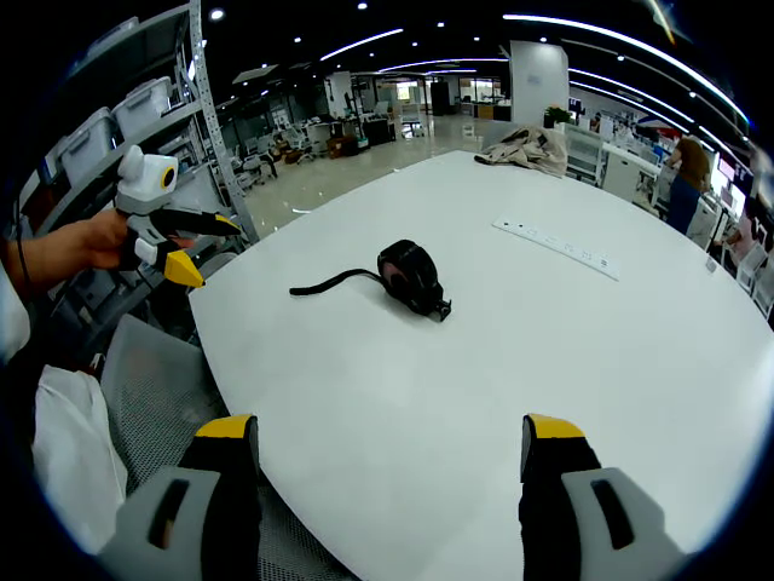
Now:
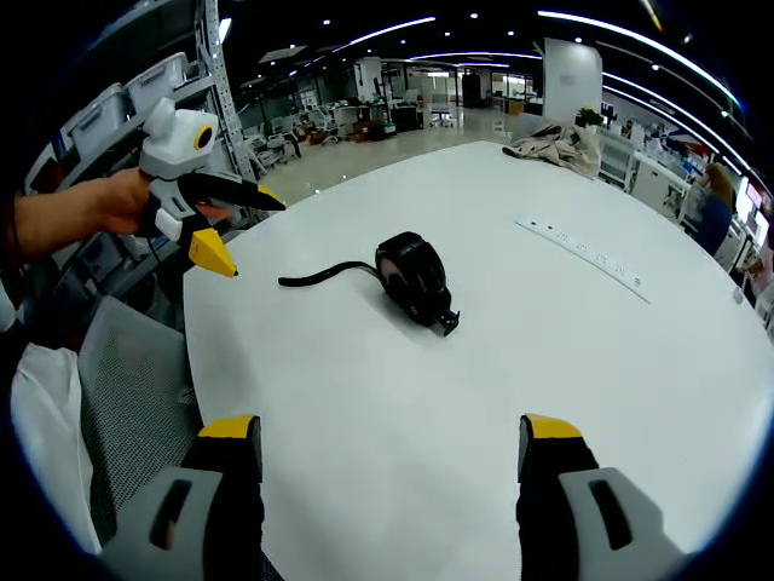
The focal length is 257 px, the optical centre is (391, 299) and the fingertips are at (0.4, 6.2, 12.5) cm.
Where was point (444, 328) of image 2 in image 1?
[440, 314]
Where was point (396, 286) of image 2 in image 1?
[397, 284]
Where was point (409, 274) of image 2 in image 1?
[408, 273]
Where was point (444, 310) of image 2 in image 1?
[438, 300]
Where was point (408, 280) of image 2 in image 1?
[408, 277]
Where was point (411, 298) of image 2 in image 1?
[411, 293]
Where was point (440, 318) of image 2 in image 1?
[436, 307]
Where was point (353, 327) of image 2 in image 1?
[359, 326]
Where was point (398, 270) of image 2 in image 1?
[399, 270]
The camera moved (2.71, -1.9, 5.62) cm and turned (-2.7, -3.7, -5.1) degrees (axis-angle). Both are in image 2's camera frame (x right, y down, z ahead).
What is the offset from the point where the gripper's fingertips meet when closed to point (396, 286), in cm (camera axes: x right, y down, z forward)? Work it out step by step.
Match in image 1: (397, 284)
Lens distortion: small
With the camera's turn undone = (397, 284) rotated by (2.7, 3.7, 5.1) degrees = (416, 273)
Shift in x = 416 - 396 = 20 px
Pixels from centre = 416 - 391 = 25 px
Depth = (focal length * move right - pixels from centre * move ahead) / shift = (257 * 2.71 - 25 * 5.62) / 20 = (696.47 - 140.5) / 20 = 555.97 / 20 = 27.8 cm
Right of the camera = (x - centre x) * depth / focal length = (396 - 391) * 27.8 / 257 = 0.5 cm
Down from the camera = (y - centre y) * depth / focal length = (286 - 299) * 27.8 / 257 = -1.4 cm
From the fingertips = (right, down, depth) - fingertips = (0.5, -1.4, 27.8) - (0.4, 6.2, 12.5) = (0.1, -7.6, 15.3) cm
Would the fingertips close on that exact spot? no
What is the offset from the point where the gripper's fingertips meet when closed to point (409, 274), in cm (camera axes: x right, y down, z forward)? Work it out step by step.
Match in image 1: (408, 273)
Lens distortion: small
With the camera's turn undone = (408, 273) rotated by (2.7, 3.7, 5.1) degrees = (428, 263)
Shift in x = 428 - 409 = 19 px
Pixels from centre = 428 - 391 = 37 px
Depth = (focal length * move right - pixels from centre * move ahead) / shift = (257 * 2.71 - 37 * 5.62) / 19 = (696.47 - 207.94) / 19 = 488.53 / 19 = 25.7 cm
Right of the camera = (x - centre x) * depth / focal length = (409 - 391) * 25.7 / 257 = 1.8 cm
Down from the camera = (y - centre y) * depth / focal length = (274 - 299) * 25.7 / 257 = -2.5 cm
From the fingertips = (right, down, depth) - fingertips = (1.8, -2.5, 25.7) - (0.4, 6.2, 12.5) = (1.4, -8.7, 13.2) cm
Would the fingertips close on that exact spot? no
